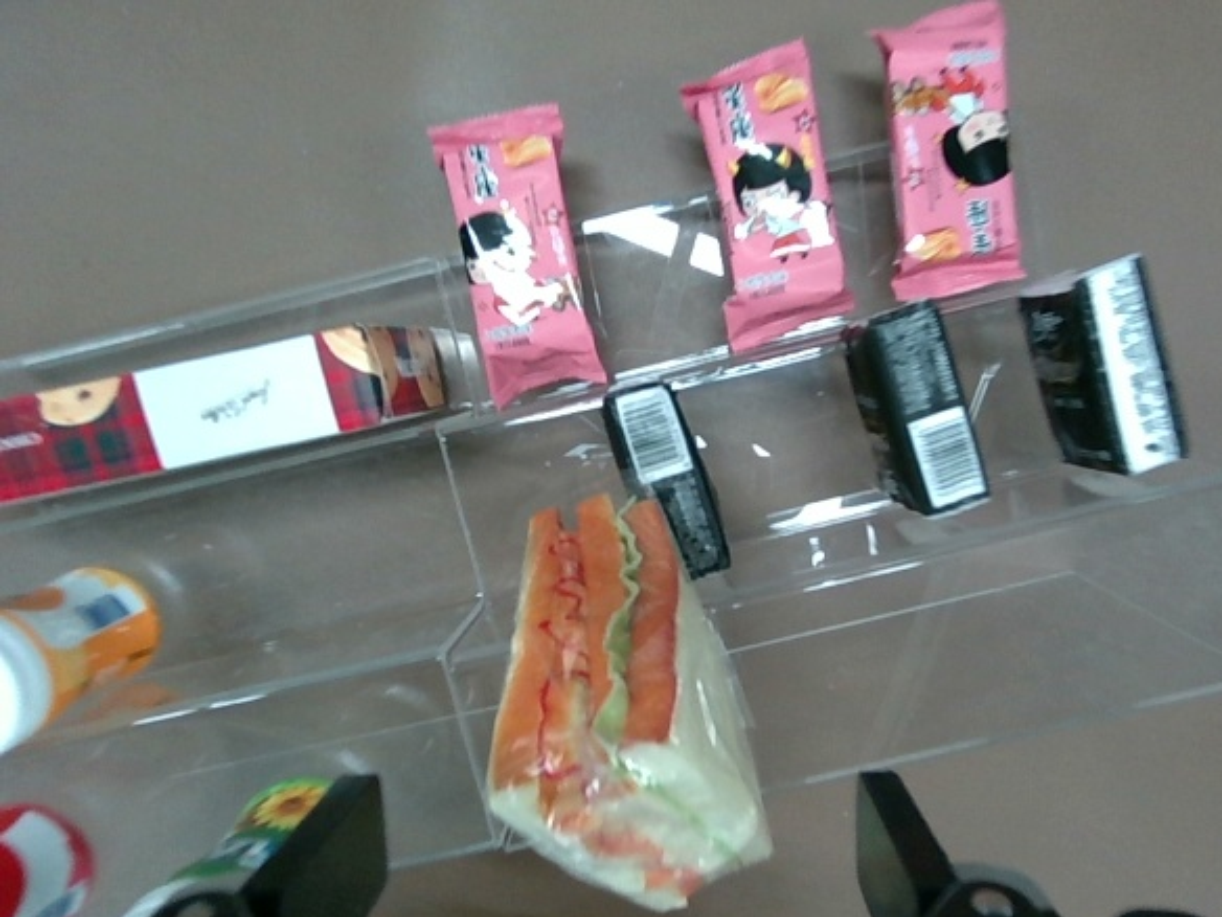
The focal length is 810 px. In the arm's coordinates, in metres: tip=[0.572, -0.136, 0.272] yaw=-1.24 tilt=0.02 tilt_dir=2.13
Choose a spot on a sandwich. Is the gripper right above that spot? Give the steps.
Sandwich: pixel (609, 702)
Where the gripper would land: (639, 720)
Error right in the image ≈ -0.008 m
Error up in the image ≈ 0.001 m
Image right, in the arm's axes = (cos(yaw), sin(yaw)) = (cos(-1.24), sin(-1.24)) = (0.325, -0.946)
Image up, in the arm's axes = (-sin(yaw), cos(yaw)) = (0.946, 0.325)
Move = error right × image right + error up × image up = -0.008 × (0.325, -0.946) + 0.001 × (0.946, 0.325) = (-0.002, 0.008) m
Target = tip + move = (0.572, -0.136) + (-0.002, 0.008) = (0.570, -0.128) m
Distance to move = √((-0.002)² + 0.008²) = 0.008 m
Lined up (within 0.02 m)? 0.008 < 0.02, so yes
